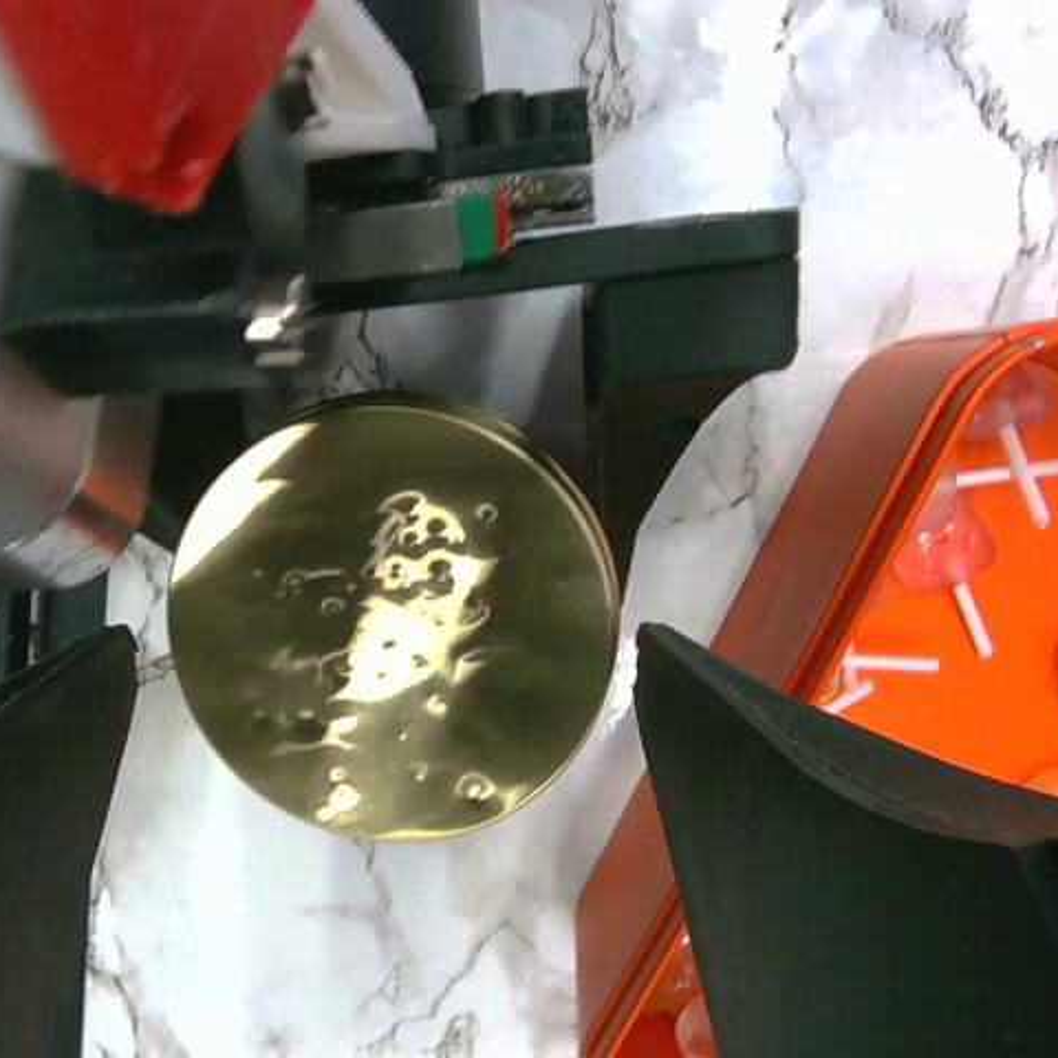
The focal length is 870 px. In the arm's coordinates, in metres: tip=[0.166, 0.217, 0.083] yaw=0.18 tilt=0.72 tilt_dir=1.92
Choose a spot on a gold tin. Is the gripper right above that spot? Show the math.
Gold tin: pixel (397, 594)
Going straight down, the gripper lands at: (385, 641)
Offset right in the picture ~ 0.003 m
Offset up in the picture ~ 0.009 m
Picture right, in the arm's axes = (cos(yaw), sin(yaw)) = (cos(0.18), sin(0.18)) = (0.984, 0.179)
Picture up, in the arm's axes = (-sin(yaw), cos(yaw)) = (-0.179, 0.984)
Move = offset right * picture right + offset up * picture up = 0.003 * (0.984, 0.179) + 0.009 * (-0.179, 0.984) = (0.001, 0.009) m
Target = tip + move = (0.166, 0.217) + (0.001, 0.009) = (0.167, 0.226) m
Length of the move = sqrt(0.001**2 + 0.009**2) = 0.009 m
Lined up (within 0.02 m)? 0.009 < 0.02, so yes
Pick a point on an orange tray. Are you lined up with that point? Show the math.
Orange tray: pixel (810, 600)
Going straight down, the gripper lands at: (385, 641)
Offset right in the picture ~ 0.078 m
Offset up in the picture ~ 0.003 m
Picture right, in the arm's axes = (cos(yaw), sin(yaw)) = (cos(0.18), sin(0.18)) = (0.984, 0.179)
Picture up, in the arm's axes = (-sin(yaw), cos(yaw)) = (-0.179, 0.984)
Move = offset right * picture right + offset up * picture up = 0.078 * (0.984, 0.179) + 0.003 * (-0.179, 0.984) = (0.076, 0.017) m
Target = tip + move = (0.166, 0.217) + (0.076, 0.017) = (0.242, 0.234) m
Length of the move = sqrt(0.076**2 + 0.017**2) = 0.078 m
Lined up (within 0.02 m)? 0.078 >= 0.02, so no
